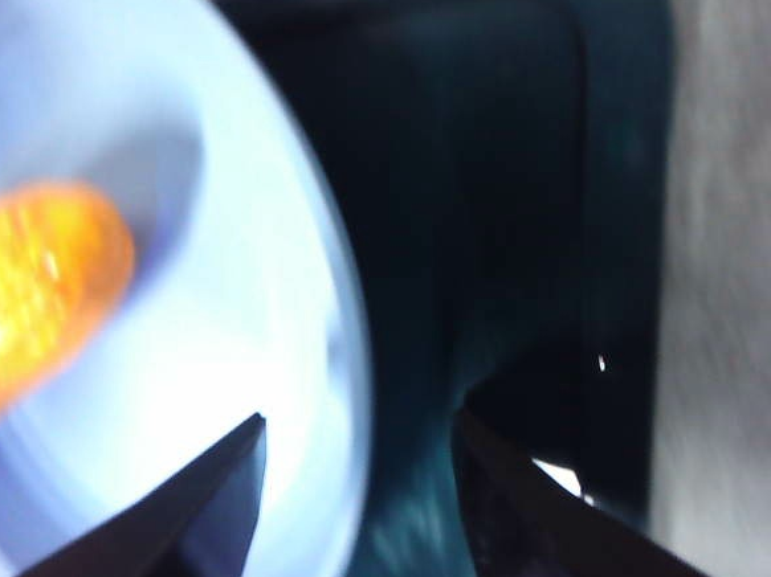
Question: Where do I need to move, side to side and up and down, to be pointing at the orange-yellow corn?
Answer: The planar move that aligns the end effector with the orange-yellow corn is 75 mm left and 26 mm up.

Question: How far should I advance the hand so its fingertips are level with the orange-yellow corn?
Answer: In the pointing direction, the distance still to close between the jaws and the orange-yellow corn is 21 mm.

